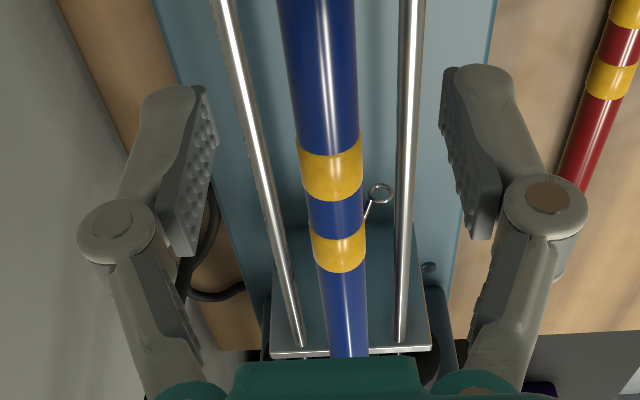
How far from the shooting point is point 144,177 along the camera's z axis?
102 millimetres

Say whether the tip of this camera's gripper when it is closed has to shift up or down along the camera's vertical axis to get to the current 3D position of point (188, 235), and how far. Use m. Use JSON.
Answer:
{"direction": "down", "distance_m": 0.022}

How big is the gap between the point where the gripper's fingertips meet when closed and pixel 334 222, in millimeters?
37

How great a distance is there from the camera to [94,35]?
0.219 meters

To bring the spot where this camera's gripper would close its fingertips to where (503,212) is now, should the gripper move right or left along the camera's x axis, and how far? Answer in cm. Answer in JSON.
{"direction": "right", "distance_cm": 2.9}

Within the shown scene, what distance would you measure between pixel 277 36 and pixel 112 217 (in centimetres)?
12.9

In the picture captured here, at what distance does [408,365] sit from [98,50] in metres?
0.201

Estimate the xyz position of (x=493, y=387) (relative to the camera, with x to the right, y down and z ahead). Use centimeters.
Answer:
(2.2, 2.3, 7.2)

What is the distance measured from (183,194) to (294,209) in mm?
177

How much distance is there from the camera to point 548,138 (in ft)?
0.863

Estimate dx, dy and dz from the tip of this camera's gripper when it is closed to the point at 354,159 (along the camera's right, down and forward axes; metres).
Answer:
(0.007, 0.006, 0.016)

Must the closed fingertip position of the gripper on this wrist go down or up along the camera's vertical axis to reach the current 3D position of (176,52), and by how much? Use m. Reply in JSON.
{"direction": "up", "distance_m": 0.039}

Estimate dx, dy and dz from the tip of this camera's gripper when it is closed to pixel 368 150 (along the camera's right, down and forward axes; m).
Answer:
(0.020, -0.006, 0.131)

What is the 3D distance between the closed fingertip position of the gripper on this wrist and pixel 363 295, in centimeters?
8.0

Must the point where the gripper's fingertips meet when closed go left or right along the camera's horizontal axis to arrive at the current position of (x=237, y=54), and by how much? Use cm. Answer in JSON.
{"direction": "left", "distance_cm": 2.1}

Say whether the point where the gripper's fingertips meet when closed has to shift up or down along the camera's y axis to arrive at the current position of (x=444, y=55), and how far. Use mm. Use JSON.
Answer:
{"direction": "up", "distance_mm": 39}

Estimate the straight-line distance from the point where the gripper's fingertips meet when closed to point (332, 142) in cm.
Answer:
1.0

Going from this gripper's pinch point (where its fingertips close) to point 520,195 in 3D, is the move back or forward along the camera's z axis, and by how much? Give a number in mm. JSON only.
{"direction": "back", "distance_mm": 27}

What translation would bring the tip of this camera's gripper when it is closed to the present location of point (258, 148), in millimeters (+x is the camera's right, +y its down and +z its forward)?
(-18, 1, 39)

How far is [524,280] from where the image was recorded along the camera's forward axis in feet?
0.271
